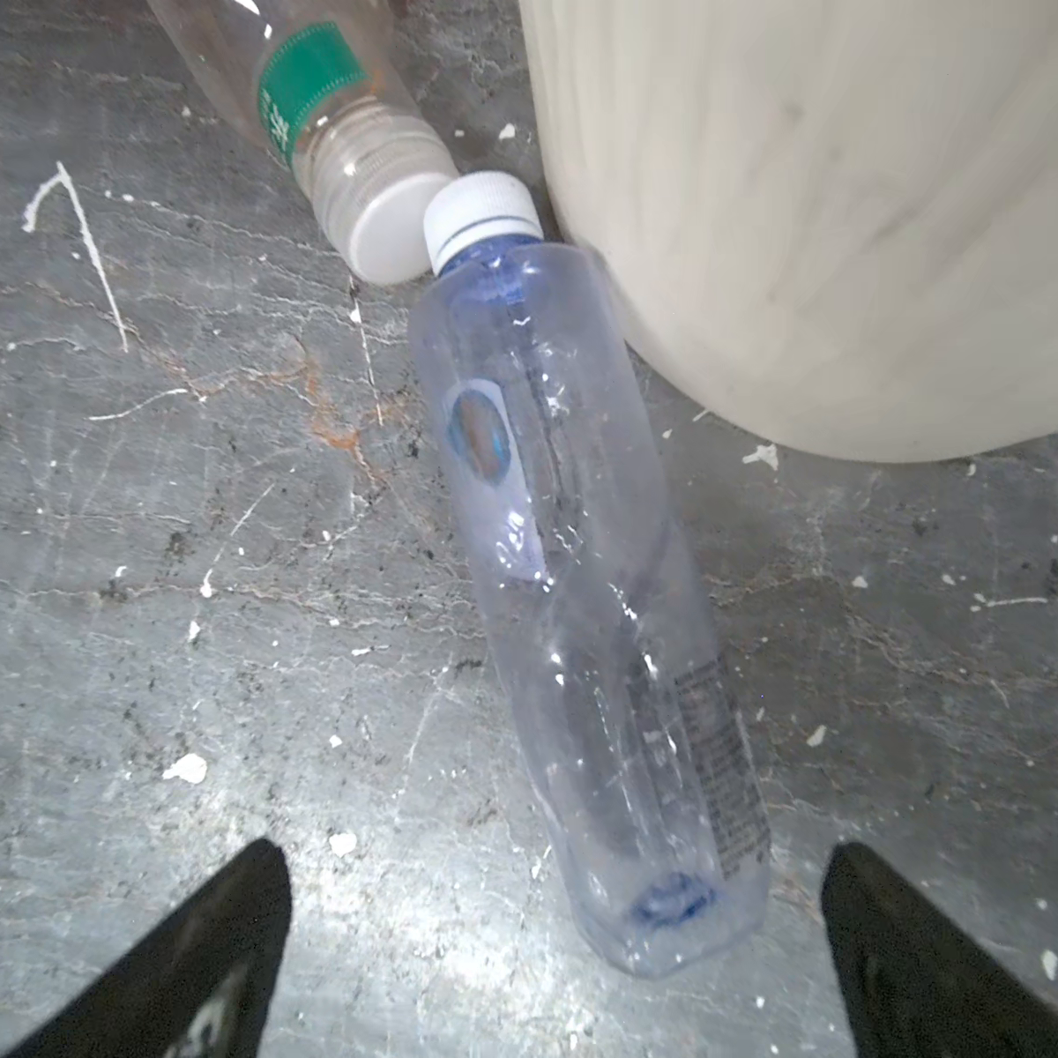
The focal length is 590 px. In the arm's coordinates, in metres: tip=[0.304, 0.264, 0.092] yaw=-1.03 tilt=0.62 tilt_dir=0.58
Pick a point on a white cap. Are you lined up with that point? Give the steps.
White cap: at (481, 207)
Where the gripper would land, going straight down: (557, 797)
Error right in the picture ~ -0.017 m
Error up in the picture ~ 0.134 m
Picture right, in the arm's axes = (cos(yaw), sin(yaw)) = (cos(-1.03), sin(-1.03)) = (0.515, -0.857)
Picture up, in the arm's axes = (-sin(yaw), cos(yaw)) = (0.857, 0.515)
Move = error right * picture right + error up * picture up = -0.017 * (0.515, -0.857) + 0.134 * (0.857, 0.515) = (0.106, 0.084) m
New position = tip + move = (0.304, 0.264) + (0.106, 0.084) = (0.410, 0.348) m
Length of the move = sqrt(0.106**2 + 0.084**2) = 0.135 m
Lined up (within 0.02 m)? 0.135 >= 0.02, so no
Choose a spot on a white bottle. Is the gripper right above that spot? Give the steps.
White bottle: at (293, 68)
Where the gripper would land, going straight down: (557, 797)
Error right in the picture ~ -0.066 m
Error up in the picture ~ 0.169 m
Picture right, in the arm's axes = (cos(yaw), sin(yaw)) = (cos(-1.03), sin(-1.03)) = (0.515, -0.857)
Picture up, in the arm's axes = (-sin(yaw), cos(yaw)) = (0.857, 0.515)
Move = error right * picture right + error up * picture up = -0.066 * (0.515, -0.857) + 0.169 * (0.857, 0.515) = (0.111, 0.144) m
New position = tip + move = (0.304, 0.264) + (0.111, 0.144) = (0.415, 0.408) m
Length of the move = sqrt(0.111**2 + 0.144**2) = 0.182 m
Lined up (within 0.02 m)? 0.182 >= 0.02, so no
